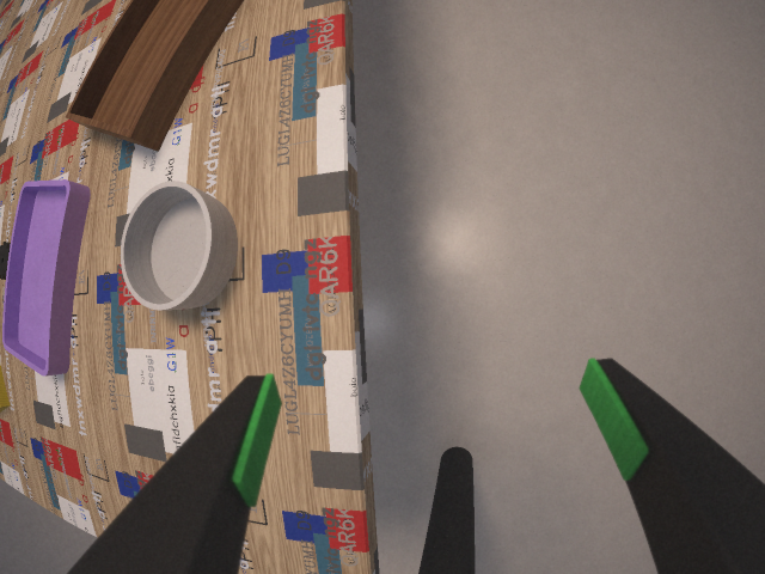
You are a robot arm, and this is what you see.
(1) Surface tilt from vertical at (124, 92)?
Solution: Around 90 deg
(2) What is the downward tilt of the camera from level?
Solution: Around 78 deg
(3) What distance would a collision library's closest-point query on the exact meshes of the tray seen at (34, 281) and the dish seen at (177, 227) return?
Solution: Around 5 inches
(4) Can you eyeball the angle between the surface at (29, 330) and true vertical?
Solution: Around 90 deg
